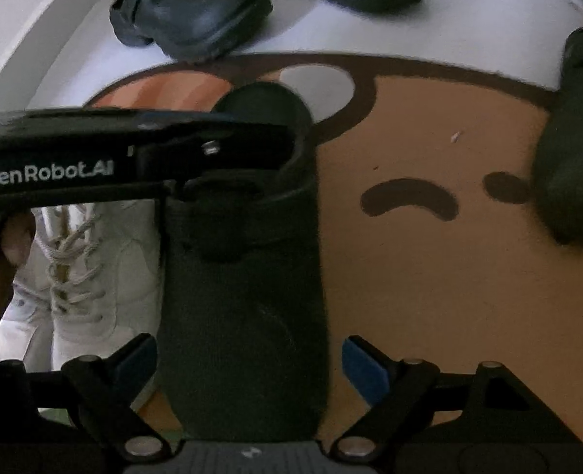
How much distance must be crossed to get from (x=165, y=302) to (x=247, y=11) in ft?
0.949

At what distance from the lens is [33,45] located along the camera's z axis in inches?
16.58

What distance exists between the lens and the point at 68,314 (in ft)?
0.716

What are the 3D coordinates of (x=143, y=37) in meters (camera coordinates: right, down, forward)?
(-0.180, -0.257, 0.384)

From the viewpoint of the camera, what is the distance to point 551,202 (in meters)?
0.211

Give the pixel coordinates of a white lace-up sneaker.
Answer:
[86,276]

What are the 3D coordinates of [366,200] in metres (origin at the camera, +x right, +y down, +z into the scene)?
(0.057, -0.028, 0.273)

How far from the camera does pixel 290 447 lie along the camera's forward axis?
0.055 metres

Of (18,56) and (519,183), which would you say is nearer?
(519,183)

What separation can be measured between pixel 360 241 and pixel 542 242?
0.151 metres

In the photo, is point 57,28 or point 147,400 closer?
point 147,400

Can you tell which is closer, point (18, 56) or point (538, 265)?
point (538, 265)

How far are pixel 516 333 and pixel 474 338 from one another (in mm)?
35

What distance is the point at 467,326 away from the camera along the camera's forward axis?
0.228 metres

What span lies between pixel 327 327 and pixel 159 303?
0.394 feet

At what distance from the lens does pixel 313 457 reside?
0.052 meters

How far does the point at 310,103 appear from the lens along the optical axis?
0.314 meters

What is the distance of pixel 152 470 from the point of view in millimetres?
46
